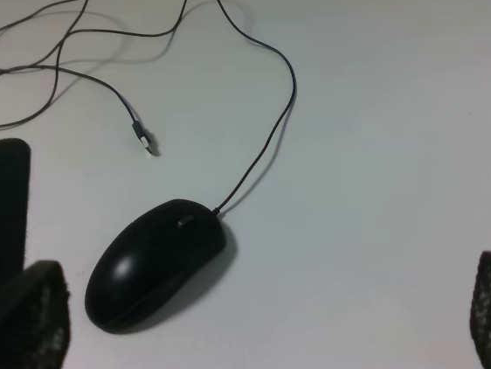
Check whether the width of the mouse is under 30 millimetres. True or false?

False

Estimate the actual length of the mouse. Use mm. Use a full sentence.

The span of the mouse along its longest direction is 110 millimetres.

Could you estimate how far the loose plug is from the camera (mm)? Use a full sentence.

The depth of the loose plug is 472 millimetres.

